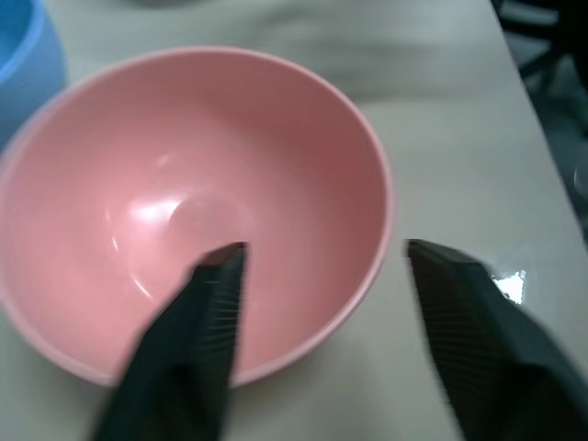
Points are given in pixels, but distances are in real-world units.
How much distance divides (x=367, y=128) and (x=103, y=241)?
0.129m

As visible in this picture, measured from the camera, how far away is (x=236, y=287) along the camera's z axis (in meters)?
0.084

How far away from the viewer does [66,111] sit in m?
0.146

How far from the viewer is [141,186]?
0.183 metres

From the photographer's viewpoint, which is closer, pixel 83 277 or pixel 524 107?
pixel 83 277

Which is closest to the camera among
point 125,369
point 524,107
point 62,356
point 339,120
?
point 125,369

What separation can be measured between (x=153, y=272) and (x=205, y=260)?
0.335ft

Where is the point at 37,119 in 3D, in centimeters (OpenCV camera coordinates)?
(-10.1, -4.0, 13.9)

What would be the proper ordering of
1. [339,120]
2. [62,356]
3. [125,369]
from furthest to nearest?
[339,120], [62,356], [125,369]

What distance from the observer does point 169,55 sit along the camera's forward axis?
6.16 inches

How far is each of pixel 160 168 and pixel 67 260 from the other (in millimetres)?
62

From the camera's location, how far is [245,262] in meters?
0.100

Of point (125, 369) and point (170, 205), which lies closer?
point (125, 369)

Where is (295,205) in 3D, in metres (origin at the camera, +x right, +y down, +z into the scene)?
(0.000, -0.009, 0.178)

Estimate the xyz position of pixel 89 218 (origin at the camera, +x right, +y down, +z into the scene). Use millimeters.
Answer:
(-95, -2, 165)

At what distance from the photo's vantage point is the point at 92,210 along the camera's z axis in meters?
0.167

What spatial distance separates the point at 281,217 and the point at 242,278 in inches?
3.55

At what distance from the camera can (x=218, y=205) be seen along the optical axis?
0.614ft

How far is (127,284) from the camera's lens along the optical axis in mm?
166

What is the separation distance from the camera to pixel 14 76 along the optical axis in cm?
15.9

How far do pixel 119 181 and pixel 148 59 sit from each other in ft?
0.195

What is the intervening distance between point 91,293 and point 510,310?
0.151 meters

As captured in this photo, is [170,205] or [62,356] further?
[170,205]
